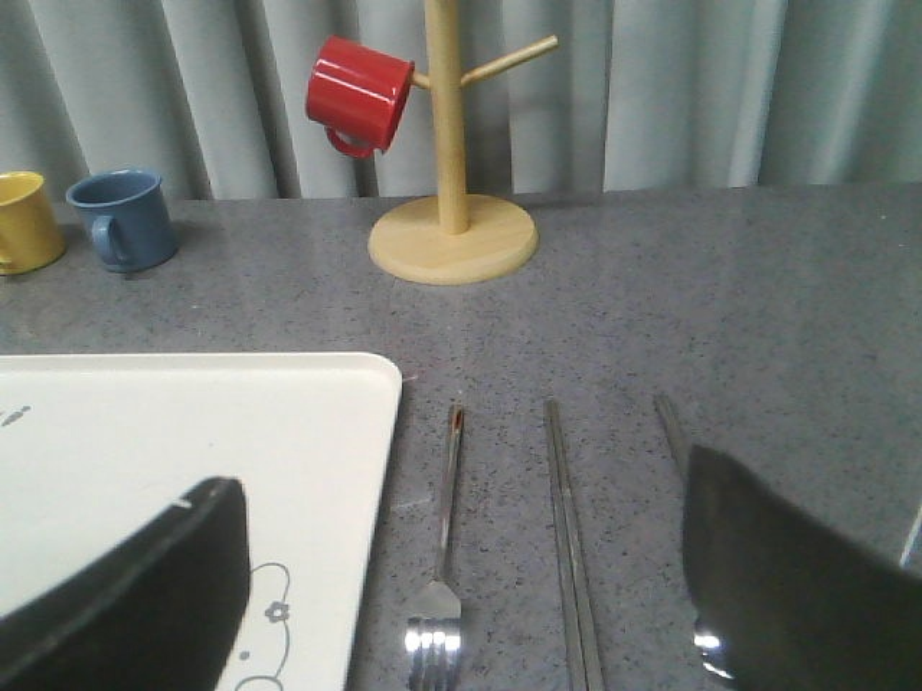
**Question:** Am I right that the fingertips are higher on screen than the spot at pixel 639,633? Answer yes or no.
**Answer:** yes

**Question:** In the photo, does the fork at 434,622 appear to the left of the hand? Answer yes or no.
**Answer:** yes

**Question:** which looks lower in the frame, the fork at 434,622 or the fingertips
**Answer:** the fork at 434,622

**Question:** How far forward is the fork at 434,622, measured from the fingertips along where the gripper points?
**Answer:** 6.3 inches

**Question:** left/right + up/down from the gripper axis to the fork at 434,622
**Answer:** 0.6 inches to the left, then 6.7 inches down

